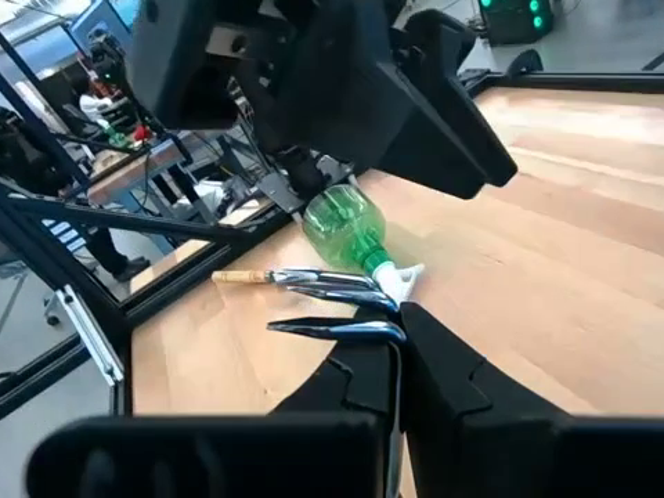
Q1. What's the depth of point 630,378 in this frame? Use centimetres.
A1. 28.4 cm

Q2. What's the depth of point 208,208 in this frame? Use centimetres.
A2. 292.0 cm

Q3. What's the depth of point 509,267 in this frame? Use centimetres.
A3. 41.2 cm

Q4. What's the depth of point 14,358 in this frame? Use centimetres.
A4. 290.0 cm

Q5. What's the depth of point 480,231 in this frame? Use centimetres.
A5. 47.5 cm

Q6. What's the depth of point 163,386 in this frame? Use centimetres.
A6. 52.5 cm

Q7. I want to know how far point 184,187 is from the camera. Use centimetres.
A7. 302.3 cm

